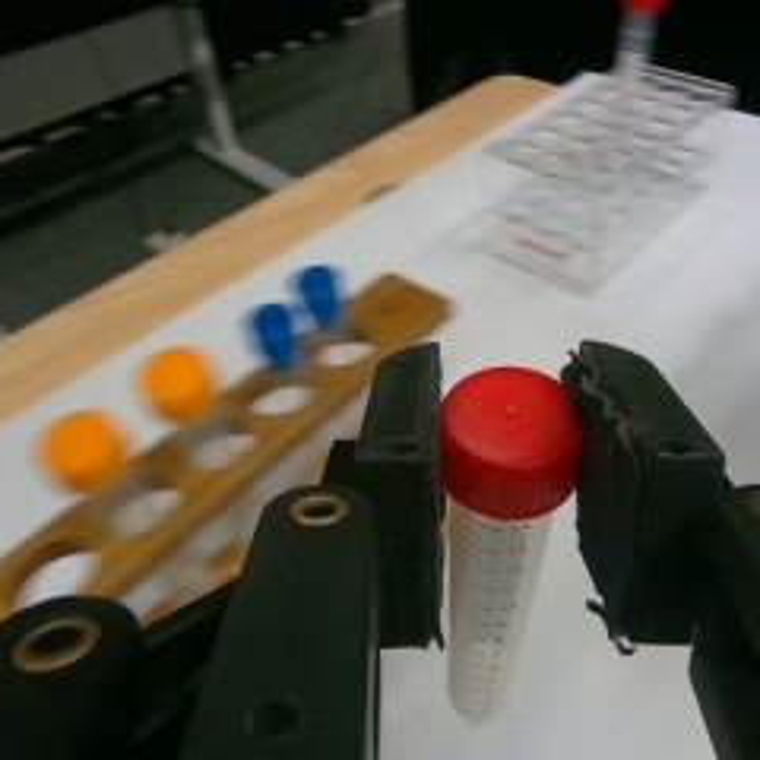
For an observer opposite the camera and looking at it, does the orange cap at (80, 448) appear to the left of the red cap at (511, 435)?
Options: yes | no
no
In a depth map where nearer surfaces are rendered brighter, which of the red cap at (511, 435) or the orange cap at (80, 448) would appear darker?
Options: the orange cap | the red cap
the orange cap
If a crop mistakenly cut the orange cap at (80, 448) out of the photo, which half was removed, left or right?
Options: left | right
left
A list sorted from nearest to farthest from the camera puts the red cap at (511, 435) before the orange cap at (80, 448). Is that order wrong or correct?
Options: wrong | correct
correct
